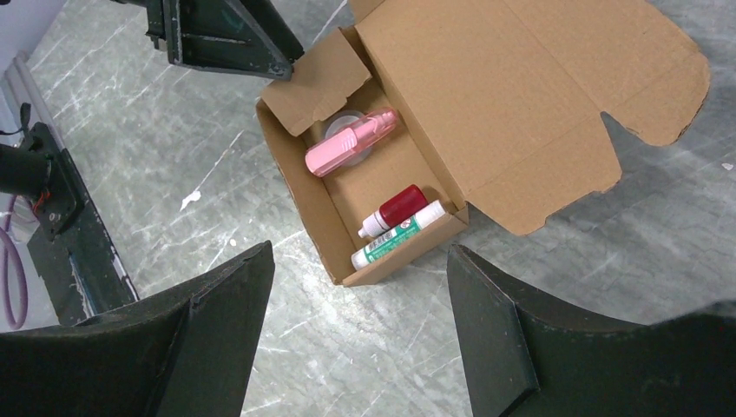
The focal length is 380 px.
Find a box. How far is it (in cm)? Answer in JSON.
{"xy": [499, 74], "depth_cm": 23.7}
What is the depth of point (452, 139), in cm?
24.5
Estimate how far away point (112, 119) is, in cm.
50.2
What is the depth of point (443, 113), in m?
0.250
